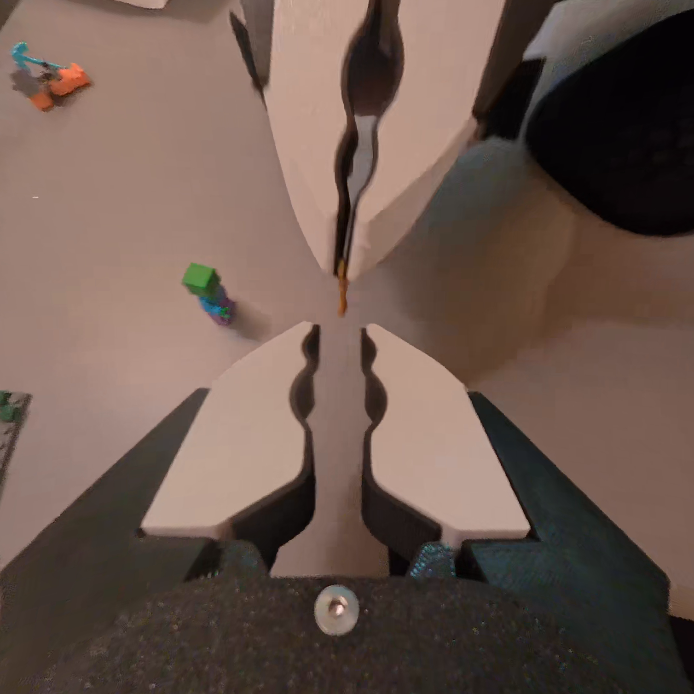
The camera is separated from the spot at pixel (x=631, y=465) by 0.18 meters.
Comparing the spot at pixel (x=302, y=298) and the spot at pixel (x=326, y=544), the more distant object is the spot at pixel (x=302, y=298).
The estimated distance from the spot at pixel (x=634, y=159) to the spot at pixel (x=43, y=26) is 0.46 meters.
From where the picture was taken, the spot at pixel (x=212, y=431) is about 0.08 meters away.
How much farther the spot at pixel (x=43, y=26) is than the spot at pixel (x=271, y=262) from the camera: 0.09 meters.
Measured point to point, the spot at pixel (x=302, y=298) and the spot at pixel (x=631, y=465) are 0.19 meters apart.
The z-distance from the camera to the spot at pixel (x=634, y=159) is 0.22 meters.
